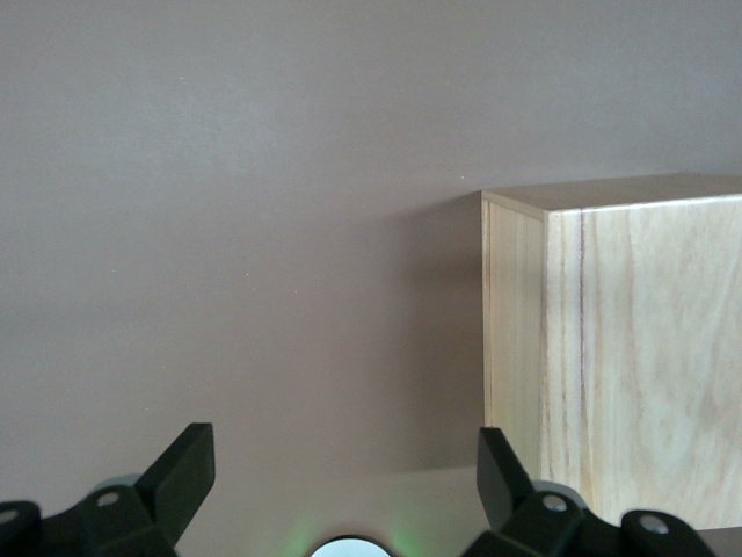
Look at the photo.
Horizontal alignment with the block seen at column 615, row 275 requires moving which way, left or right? right
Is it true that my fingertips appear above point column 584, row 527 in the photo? yes
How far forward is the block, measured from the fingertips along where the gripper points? 22.2 centimetres
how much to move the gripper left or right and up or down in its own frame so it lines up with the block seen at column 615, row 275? 21.5 centimetres right, 5.0 centimetres up
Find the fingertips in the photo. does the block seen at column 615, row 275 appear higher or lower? higher
